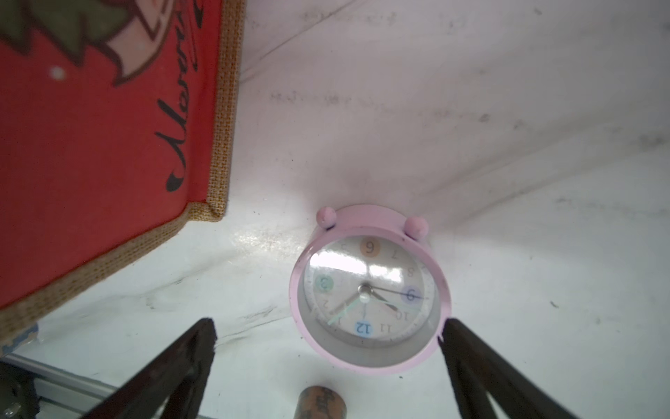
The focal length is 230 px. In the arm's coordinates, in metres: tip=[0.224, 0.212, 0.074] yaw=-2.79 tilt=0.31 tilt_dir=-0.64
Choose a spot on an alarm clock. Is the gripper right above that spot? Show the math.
Alarm clock: at (369, 291)
Spot straight below the gripper: (341, 279)
Gap right in the picture ≈ 0.016 m
Gap up in the picture ≈ -0.005 m
Picture right, in the arm's axes = (cos(yaw), sin(yaw)) = (cos(-2.79), sin(-2.79)) = (-0.939, -0.344)
Picture up, in the arm's axes = (-sin(yaw), cos(yaw)) = (0.344, -0.939)
Move = gap right × picture right + gap up × picture up = 0.016 × (-0.939, -0.344) + (-0.005) × (0.344, -0.939) = (-0.017, -0.001) m
Goal = tip + move = (0.224, 0.212) + (-0.017, -0.001) = (0.207, 0.211) m
Distance to move = √((-0.017)² + (-0.001)²) = 0.017 m
Lined up (within 0.02 m)? 0.017 < 0.02, so yes
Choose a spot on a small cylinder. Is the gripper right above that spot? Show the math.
Small cylinder: at (323, 403)
Spot straight below the gripper: (341, 279)
Gap right in the picture ≈ -0.014 m
Gap up in the picture ≈ -0.104 m
Picture right, in the arm's axes = (cos(yaw), sin(yaw)) = (cos(-2.79), sin(-2.79)) = (-0.939, -0.344)
Picture up, in the arm's axes = (-sin(yaw), cos(yaw)) = (0.344, -0.939)
Move = gap right × picture right + gap up × picture up = -0.014 × (-0.939, -0.344) + (-0.104) × (0.344, -0.939) = (-0.023, 0.102) m
Goal = tip + move = (0.224, 0.212) + (-0.023, 0.102) = (0.201, 0.314) m
Distance to move = √((-0.023)² + 0.102²) = 0.105 m
Lined up (within 0.02 m)? 0.105 ≥ 0.02, so no
